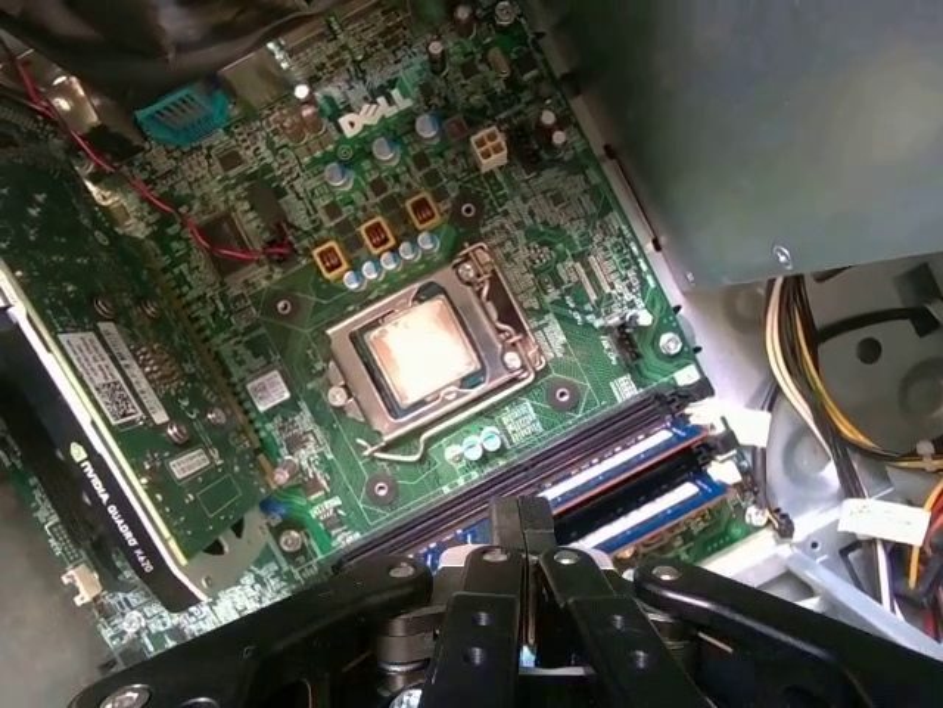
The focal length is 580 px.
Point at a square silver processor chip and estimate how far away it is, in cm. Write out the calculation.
Location: (423, 353)
Edge pixels: (382, 371), (463, 330)
Size in pixels = √((463 − 382)² + (371 − 330)²) = 91 px
Real size ≈ 3.2 cm
Depth = focal length × real size ÷ size in pixels = 580 × 3.2 ÷ 91 = 20.4 cm
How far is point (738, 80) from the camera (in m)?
0.13
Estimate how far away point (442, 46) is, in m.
0.20
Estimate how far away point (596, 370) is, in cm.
21.3
